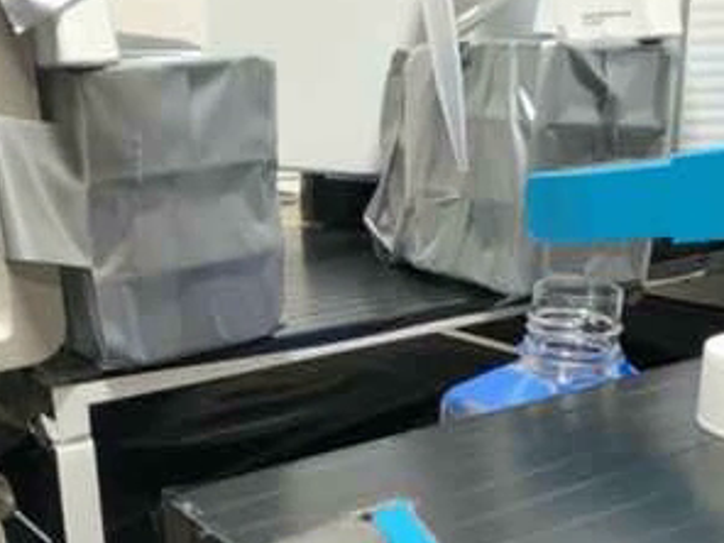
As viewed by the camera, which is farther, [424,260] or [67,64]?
[424,260]

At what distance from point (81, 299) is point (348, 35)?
1.074 feet

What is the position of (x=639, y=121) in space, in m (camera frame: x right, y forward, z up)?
(0.126, 0.515, 0.067)

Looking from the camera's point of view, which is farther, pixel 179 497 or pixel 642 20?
pixel 642 20

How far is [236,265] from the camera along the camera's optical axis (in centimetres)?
41.9

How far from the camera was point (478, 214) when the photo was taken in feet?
1.691

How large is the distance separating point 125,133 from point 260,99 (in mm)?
60

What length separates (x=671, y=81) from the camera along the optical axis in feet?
1.734

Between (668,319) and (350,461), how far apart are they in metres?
0.554

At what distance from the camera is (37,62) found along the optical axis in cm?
37.3

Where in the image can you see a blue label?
(529, 390)

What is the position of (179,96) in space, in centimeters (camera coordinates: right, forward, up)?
(-6.7, 39.9, 6.4)

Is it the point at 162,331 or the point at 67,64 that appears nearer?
the point at 67,64

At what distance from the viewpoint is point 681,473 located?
0.988 feet

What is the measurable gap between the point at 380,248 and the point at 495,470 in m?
0.314

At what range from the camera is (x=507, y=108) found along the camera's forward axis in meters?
0.496

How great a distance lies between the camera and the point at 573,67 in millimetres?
492

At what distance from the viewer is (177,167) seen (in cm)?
40.0
